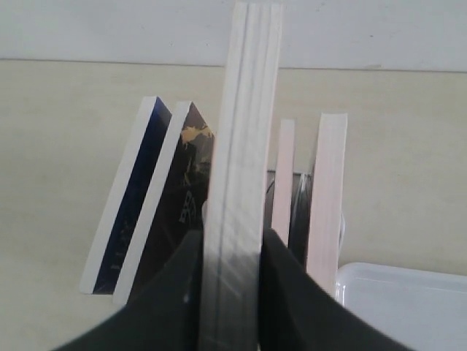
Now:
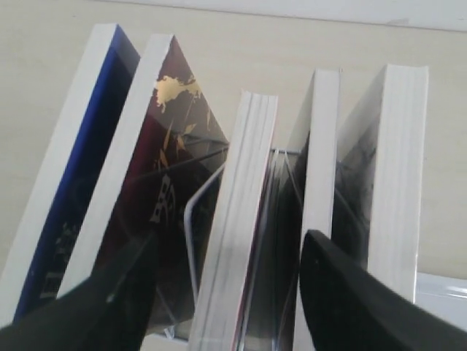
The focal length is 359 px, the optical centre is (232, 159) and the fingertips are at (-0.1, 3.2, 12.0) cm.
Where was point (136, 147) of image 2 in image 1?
[169, 172]
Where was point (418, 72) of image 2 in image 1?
[340, 117]
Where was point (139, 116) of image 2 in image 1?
[171, 152]
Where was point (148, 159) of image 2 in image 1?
[177, 179]
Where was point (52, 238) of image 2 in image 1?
[118, 229]
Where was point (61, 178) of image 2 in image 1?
[125, 191]
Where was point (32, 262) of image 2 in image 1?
[108, 244]
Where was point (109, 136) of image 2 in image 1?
[153, 165]
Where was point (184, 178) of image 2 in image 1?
[202, 193]
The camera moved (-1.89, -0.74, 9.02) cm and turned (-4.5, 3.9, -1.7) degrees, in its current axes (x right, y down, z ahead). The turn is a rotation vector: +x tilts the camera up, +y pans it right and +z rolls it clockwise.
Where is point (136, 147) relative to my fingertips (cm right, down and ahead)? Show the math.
Same point in image 1: (169, 172)
Lens distortion: small
Corrected for the turn = (169, 172) rotated by (4.5, -3.9, 1.7) degrees = (143, 141)
Disparity in x = 143 - 136 = 7 px, too small to triangulate
Depth by eye ≈ 15.5 cm
Right of the camera = (x - centre x) * depth / focal length = (136 - 232) * 15.5 / 359 = -4.1 cm
Down from the camera = (y - centre y) * depth / focal length = (147 - 159) * 15.5 / 359 = -0.5 cm
From the fingertips = (right, down, depth) - fingertips = (-4.1, -0.5, 15.5) - (-0.1, 3.2, 12.0) = (-4.0, -3.7, 3.5) cm
If I closed now, would that point be between the fingertips? no
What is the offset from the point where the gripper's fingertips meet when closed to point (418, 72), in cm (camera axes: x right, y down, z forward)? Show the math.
Same point in image 1: (340, 117)
Lens distortion: small
Corrected for the turn = (340, 117) rotated by (4.5, -3.9, 1.7) degrees = (317, 92)
Disparity in x = 317 - 418 = -101 px
Pixels from centre = 317 - 232 = 85 px
Depth = (focal length * move right - pixels from centre * move ahead) / disparity = (359 * (-1.89) - 85 * 9.02) / (-101) = (-678.51 - 766.7) / (-101) = -1445.21 / (-101) = 14.3 cm
Right of the camera = (x - centre x) * depth / focal length = (418 - 232) * 14.3 / 359 = 7.4 cm
Down from the camera = (y - centre y) * depth / focal length = (72 - 159) * 14.3 / 359 = -3.5 cm
From the fingertips = (right, down, depth) - fingertips = (7.4, -3.5, 14.3) - (-0.1, 3.2, 12.0) = (7.5, -6.7, 2.3) cm
If I closed now, would that point be between the fingertips? no
